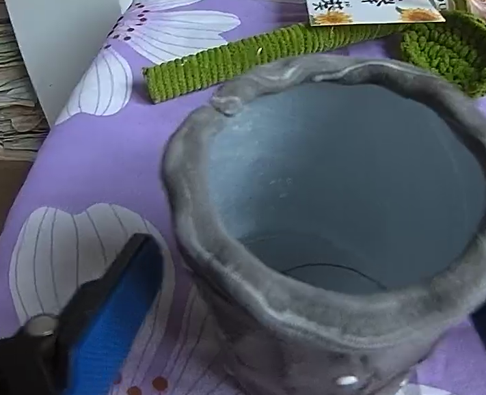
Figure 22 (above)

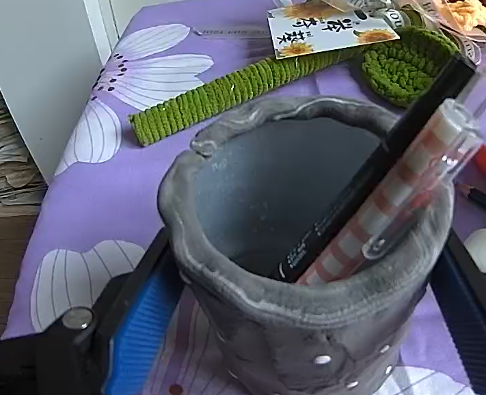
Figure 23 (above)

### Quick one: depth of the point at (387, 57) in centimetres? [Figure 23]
28.6 centimeters

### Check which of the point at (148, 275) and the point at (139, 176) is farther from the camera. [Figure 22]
the point at (139, 176)

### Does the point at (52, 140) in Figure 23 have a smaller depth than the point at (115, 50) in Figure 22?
no

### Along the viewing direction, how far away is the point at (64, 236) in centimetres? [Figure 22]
18.5 centimeters

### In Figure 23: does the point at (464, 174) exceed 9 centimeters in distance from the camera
yes

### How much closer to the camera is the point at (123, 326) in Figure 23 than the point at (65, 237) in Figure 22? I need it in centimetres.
10.2 centimeters

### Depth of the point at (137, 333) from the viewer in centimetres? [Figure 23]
8.8 centimeters

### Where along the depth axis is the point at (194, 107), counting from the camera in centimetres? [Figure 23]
27.2 centimeters

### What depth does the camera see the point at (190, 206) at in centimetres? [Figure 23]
9.6 centimeters

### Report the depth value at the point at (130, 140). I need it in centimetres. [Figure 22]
22.6 centimeters

